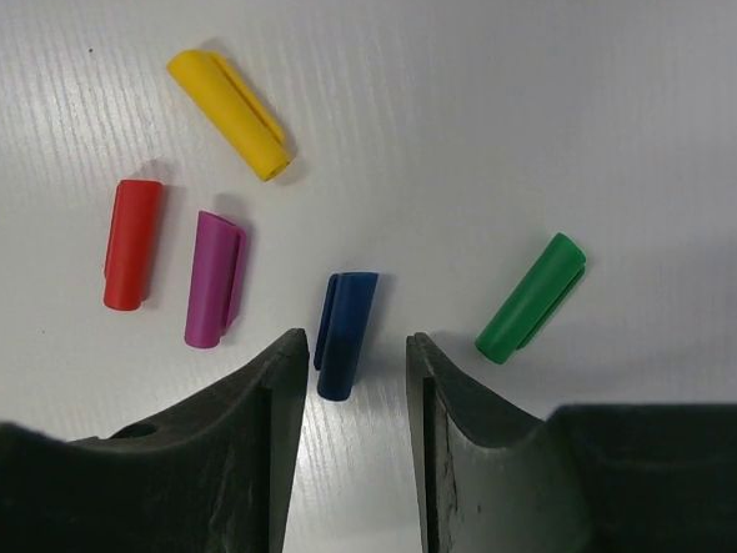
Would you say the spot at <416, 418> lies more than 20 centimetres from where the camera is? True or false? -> False
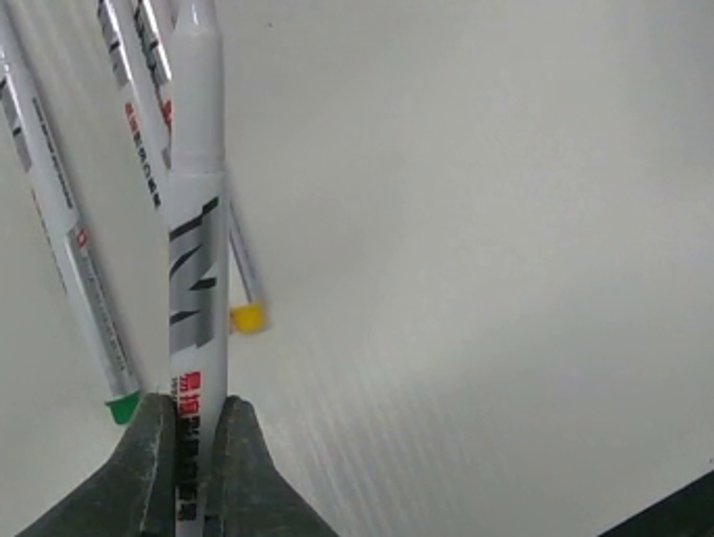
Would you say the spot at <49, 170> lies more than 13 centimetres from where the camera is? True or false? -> True
